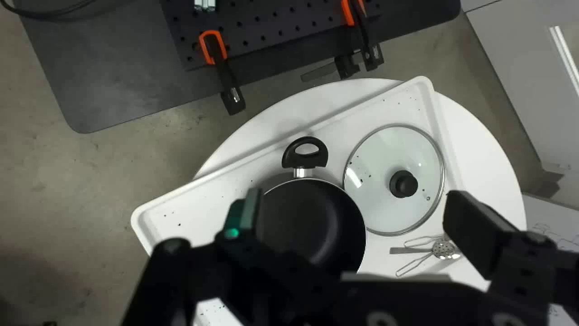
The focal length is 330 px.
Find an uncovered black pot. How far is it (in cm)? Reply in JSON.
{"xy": [310, 221], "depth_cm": 70.0}
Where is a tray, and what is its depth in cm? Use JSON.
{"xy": [186, 214], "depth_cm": 65.0}
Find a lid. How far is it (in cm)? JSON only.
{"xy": [395, 172], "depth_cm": 72.5}
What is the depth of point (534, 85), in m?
1.64
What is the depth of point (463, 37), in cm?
174.1
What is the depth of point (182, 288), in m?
0.09
